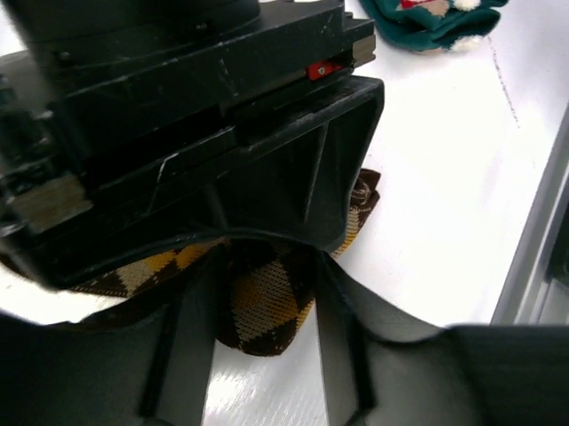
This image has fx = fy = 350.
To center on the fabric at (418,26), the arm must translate right.
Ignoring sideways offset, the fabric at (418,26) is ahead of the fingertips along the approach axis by 0.136 m.
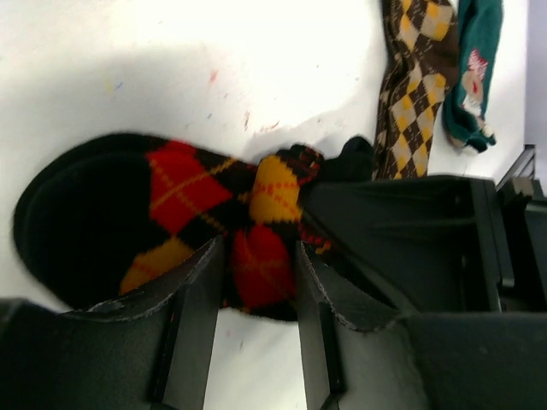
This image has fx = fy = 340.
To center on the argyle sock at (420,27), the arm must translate right.
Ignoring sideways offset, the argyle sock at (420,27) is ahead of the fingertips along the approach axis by 0.183 m.
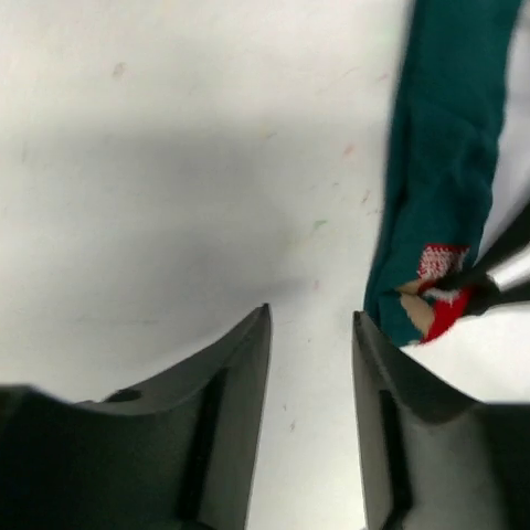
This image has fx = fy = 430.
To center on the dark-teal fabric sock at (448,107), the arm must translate right.
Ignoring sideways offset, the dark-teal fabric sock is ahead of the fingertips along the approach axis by 0.135 m.
